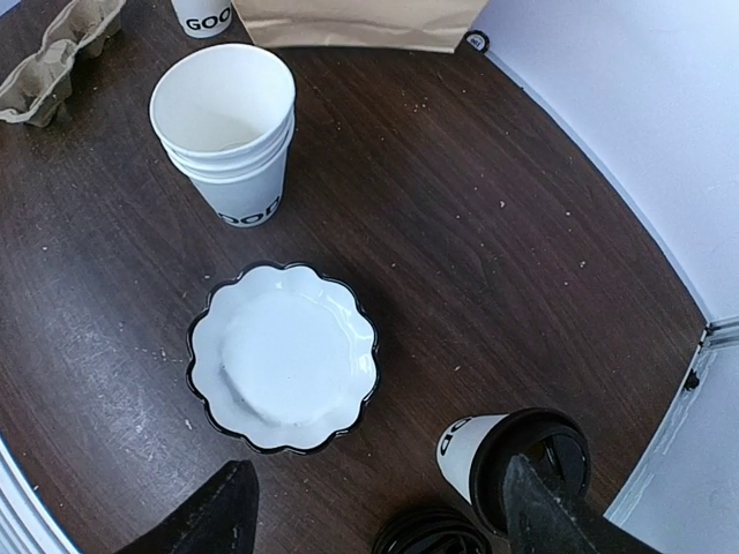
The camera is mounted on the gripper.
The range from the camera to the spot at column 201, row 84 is 8.7 inches.
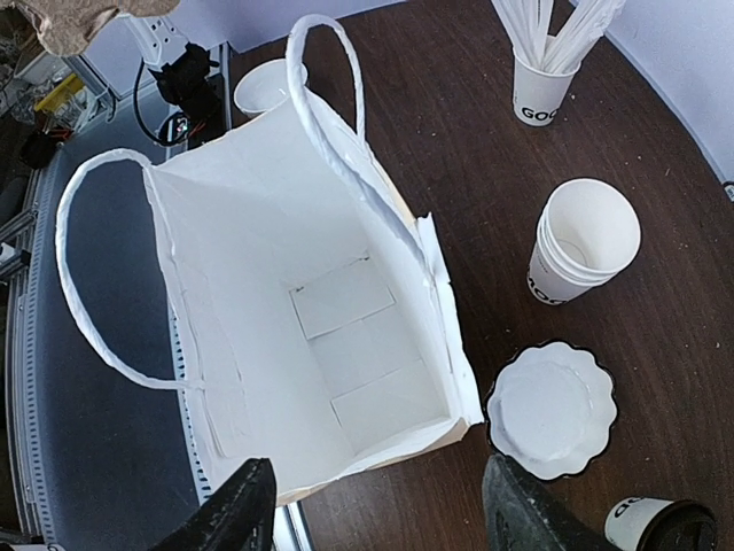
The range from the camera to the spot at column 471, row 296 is 16.8 inches.
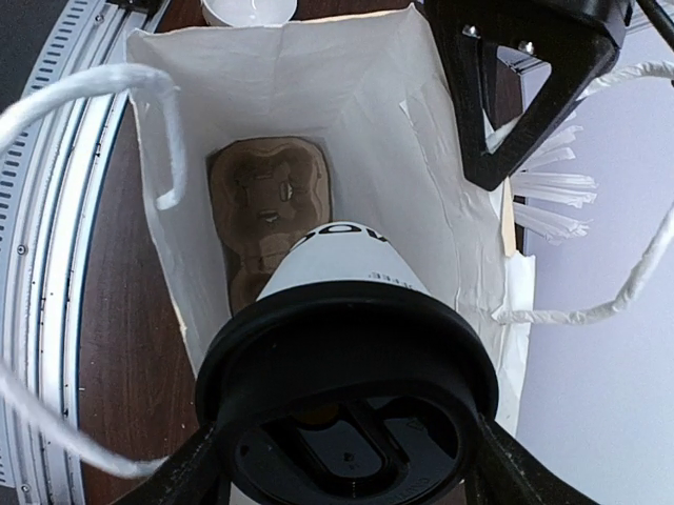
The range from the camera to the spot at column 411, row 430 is 3.1 inches.
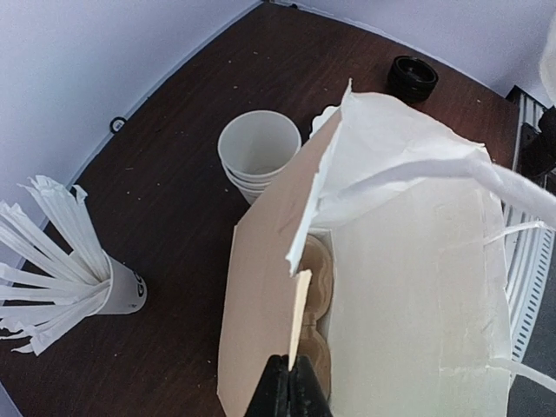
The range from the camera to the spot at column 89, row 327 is 14.6 inches.
